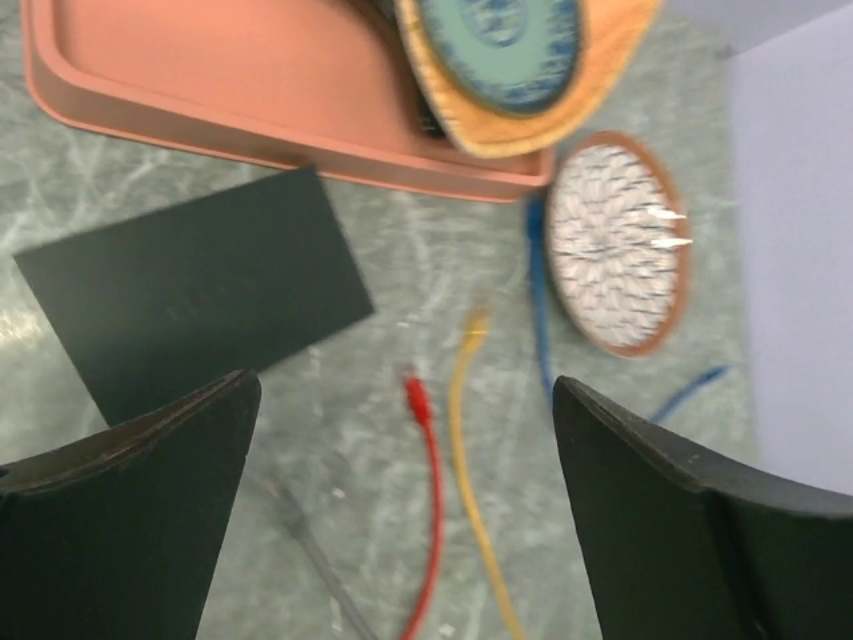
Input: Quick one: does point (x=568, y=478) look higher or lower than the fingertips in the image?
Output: lower
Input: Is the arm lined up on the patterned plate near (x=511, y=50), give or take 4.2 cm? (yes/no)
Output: no
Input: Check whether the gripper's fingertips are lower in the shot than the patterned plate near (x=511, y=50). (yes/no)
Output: yes
